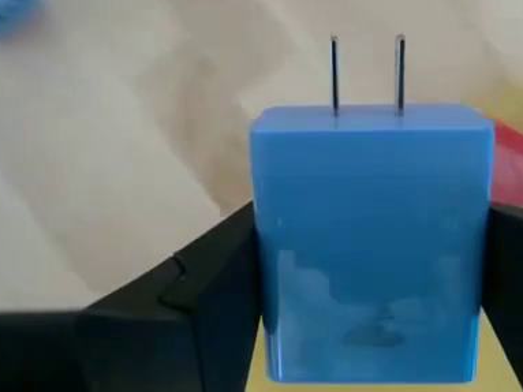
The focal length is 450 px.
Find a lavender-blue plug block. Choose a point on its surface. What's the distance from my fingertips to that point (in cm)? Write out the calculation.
Where the fingertips would meet: pixel (369, 220), depth ≈ 10.9 cm
Lavender-blue plug block: pixel (372, 215), depth ≈ 8.2 cm
Ahead = object depth - fingertip depth = 8.2 - 10.9 = -2.7 cm
Right of the fingertips ≈ -0.2 cm
Down from the fingertips ≈ -0.6 cm
Straight-line distance = √(ahead² + right² + down²) = √((-2.7)² + (-0.2)² + (-0.6)²) = 2.8 cm
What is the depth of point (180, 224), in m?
0.266
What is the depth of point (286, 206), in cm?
8.1
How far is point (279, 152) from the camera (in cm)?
7.9
